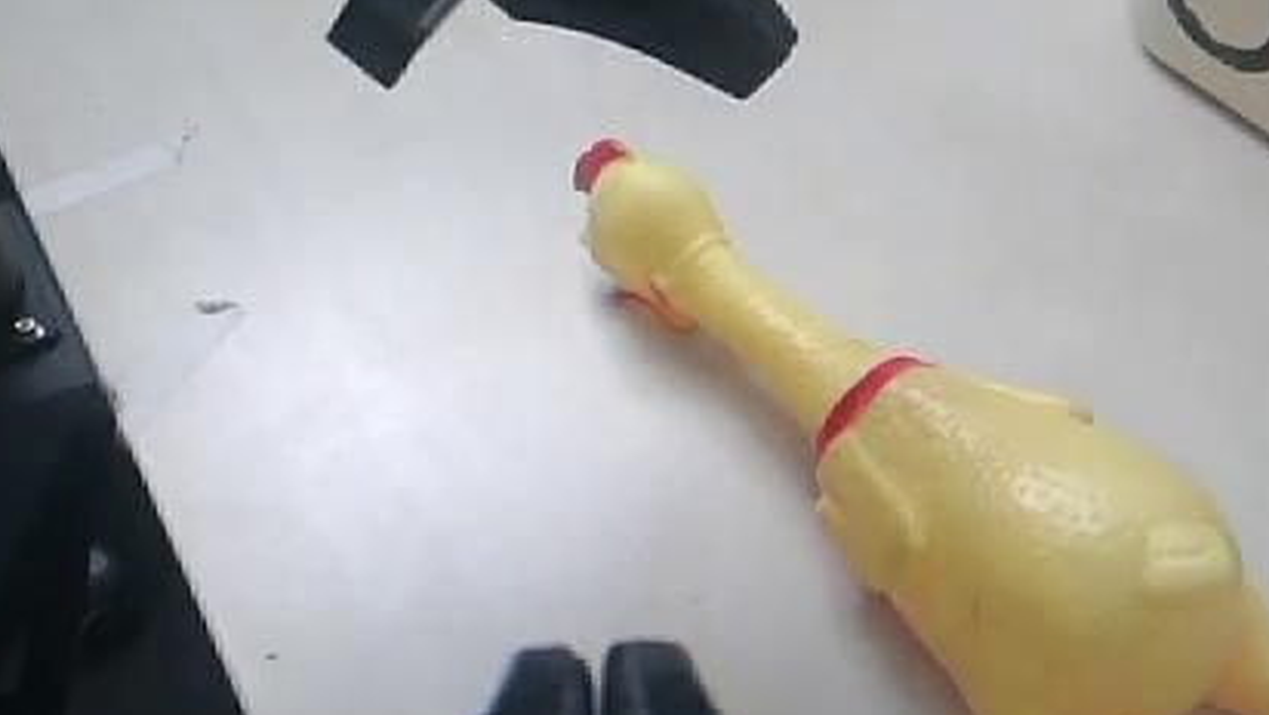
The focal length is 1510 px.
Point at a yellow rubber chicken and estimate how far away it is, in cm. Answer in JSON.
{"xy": [1070, 574], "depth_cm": 39.2}
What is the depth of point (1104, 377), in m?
0.523
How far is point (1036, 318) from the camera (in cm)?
54.4
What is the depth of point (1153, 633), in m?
0.385
